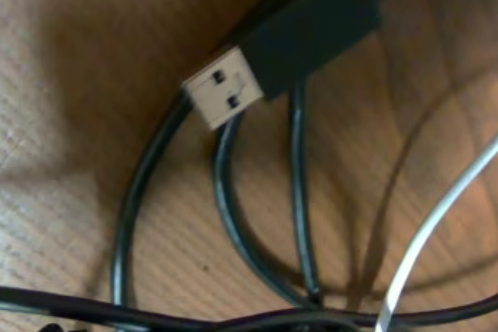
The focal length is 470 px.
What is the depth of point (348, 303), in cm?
15.7
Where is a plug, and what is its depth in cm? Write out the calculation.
Pixel: (223, 89)
Opposite edges: (198, 106), (250, 70)
Apparent span = sqrt((250 - 198)**2 + (106 - 70)**2) = 63 px
Real span ~ 1.3 cm
Depth = focal length * real span / apparent span = 470 * 1.3 / 63 = 9.7 cm
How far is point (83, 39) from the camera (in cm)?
9.8
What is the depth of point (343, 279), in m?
0.152
